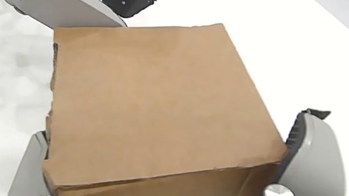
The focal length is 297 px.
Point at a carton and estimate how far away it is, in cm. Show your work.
Pixel: (150, 105)
Opposite edges: (48, 147), (281, 140)
Apparent span = √((281 − 48)² + (147 − 140)²) = 233 px
Actual span ≈ 8.1 cm
Depth = focal length × actual span / apparent span = 297 × 8.1 / 233 = 10.3 cm
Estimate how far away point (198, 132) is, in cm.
10.5
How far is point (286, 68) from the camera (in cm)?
25.5
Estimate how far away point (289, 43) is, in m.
0.279
